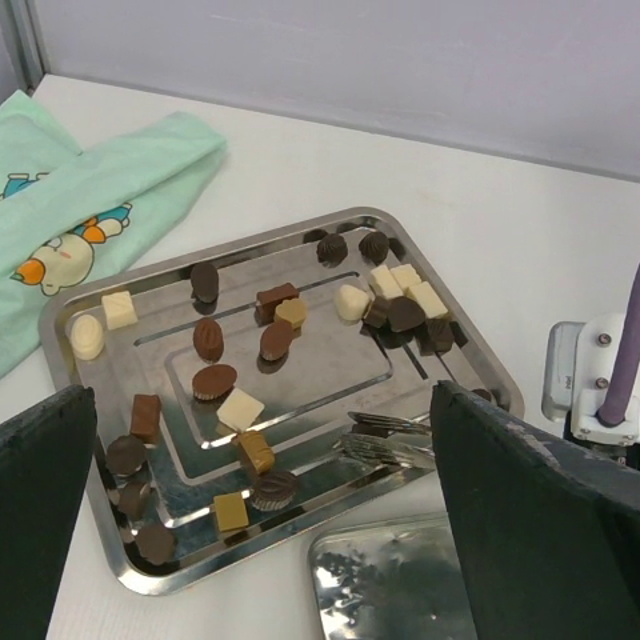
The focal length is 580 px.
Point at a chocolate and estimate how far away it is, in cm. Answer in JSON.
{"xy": [207, 330], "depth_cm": 47.9}
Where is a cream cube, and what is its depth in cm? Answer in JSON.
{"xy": [120, 314], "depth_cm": 47.6}
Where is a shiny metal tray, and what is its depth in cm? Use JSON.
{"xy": [352, 370], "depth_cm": 48.5}
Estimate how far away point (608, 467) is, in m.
0.091
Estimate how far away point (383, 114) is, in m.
0.664
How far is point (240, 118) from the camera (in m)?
0.646
